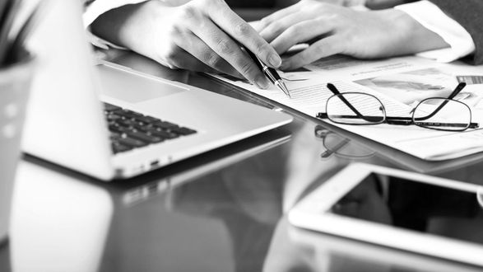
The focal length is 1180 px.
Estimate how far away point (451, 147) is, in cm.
90.8
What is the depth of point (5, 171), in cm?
71.7
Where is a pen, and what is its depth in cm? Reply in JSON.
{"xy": [251, 54], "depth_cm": 105.7}
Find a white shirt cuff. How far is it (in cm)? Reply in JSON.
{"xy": [441, 30], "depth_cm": 119.9}
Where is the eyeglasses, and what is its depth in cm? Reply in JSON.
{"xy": [418, 115], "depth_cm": 98.2}
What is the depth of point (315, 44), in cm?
112.0
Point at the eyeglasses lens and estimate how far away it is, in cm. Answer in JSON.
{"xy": [357, 110], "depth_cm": 98.6}
